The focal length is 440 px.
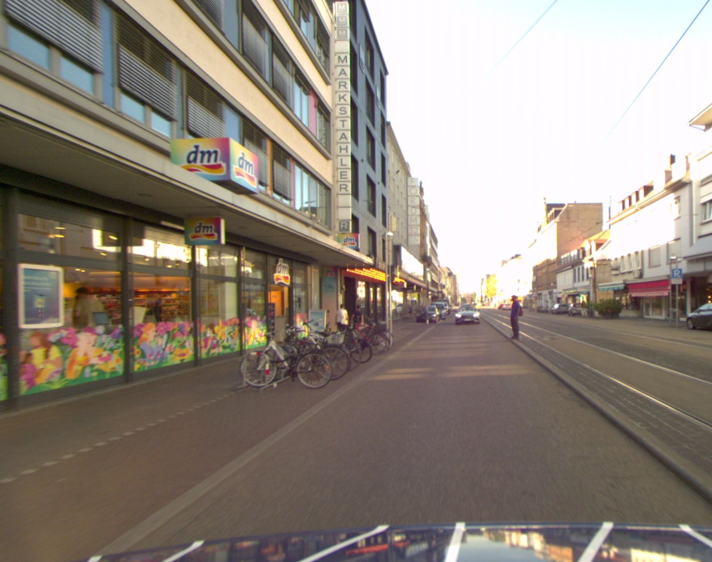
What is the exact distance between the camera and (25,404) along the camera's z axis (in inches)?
301

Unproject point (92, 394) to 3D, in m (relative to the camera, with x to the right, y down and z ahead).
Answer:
(-4.28, 1.98, 8.71)

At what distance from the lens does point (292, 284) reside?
1715 centimetres

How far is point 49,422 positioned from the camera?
24.2ft

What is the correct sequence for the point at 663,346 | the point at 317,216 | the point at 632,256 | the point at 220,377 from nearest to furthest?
1. the point at 220,377
2. the point at 663,346
3. the point at 317,216
4. the point at 632,256

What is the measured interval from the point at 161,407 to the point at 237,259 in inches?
240

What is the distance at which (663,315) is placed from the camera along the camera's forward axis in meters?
31.2

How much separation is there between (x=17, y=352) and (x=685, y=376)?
37.1ft

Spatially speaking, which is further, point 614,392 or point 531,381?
point 531,381

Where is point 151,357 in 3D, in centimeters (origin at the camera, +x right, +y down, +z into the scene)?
(-394, 159, 1011)

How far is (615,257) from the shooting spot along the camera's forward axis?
140 ft

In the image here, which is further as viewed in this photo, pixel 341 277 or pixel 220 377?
pixel 341 277

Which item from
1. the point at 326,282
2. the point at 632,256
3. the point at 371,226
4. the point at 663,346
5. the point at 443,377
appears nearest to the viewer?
the point at 443,377

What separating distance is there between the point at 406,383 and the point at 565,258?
70242mm

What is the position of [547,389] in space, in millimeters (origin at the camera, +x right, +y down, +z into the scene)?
(3631, 2049, 7556)

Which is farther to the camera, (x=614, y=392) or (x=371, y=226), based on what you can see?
(x=371, y=226)

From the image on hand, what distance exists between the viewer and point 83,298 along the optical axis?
11.1 metres

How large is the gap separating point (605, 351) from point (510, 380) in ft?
18.2

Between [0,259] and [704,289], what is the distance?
1369 inches

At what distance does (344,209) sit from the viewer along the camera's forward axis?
22.5m

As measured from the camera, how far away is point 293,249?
50.1 feet

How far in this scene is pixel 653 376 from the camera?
777cm

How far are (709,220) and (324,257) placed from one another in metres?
26.7
